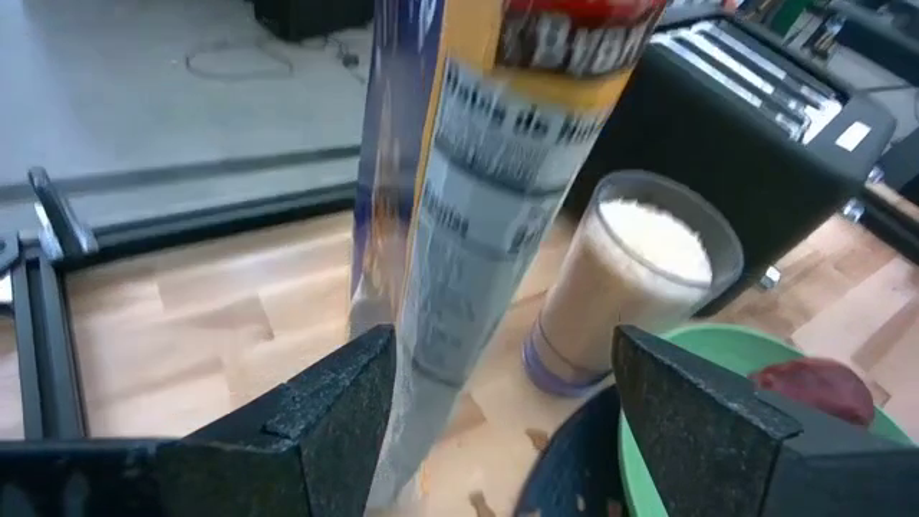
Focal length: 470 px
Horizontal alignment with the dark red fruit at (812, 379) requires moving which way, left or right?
The dark red fruit at (812, 379)? right.
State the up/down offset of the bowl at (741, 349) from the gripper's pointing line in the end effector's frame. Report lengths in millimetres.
Move 133 mm down.
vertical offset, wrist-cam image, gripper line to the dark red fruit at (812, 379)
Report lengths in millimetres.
125 mm down relative to the gripper axis.
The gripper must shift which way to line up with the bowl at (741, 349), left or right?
It's right for the bowl at (741, 349).
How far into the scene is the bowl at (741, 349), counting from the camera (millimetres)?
Maybe 364 mm.
